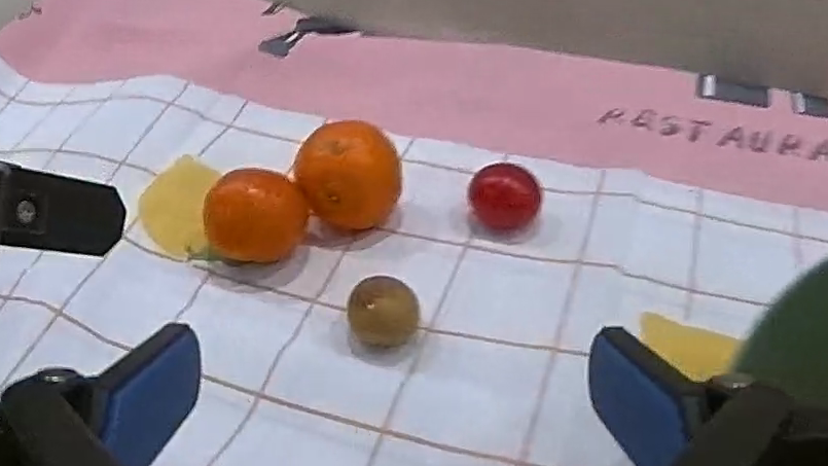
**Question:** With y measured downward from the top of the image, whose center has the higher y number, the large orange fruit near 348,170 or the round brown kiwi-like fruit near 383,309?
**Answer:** the round brown kiwi-like fruit

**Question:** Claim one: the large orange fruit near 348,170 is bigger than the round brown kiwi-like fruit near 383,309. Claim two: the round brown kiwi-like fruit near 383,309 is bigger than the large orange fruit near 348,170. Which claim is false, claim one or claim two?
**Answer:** claim two

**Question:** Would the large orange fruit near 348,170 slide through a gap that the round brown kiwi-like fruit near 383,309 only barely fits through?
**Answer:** no

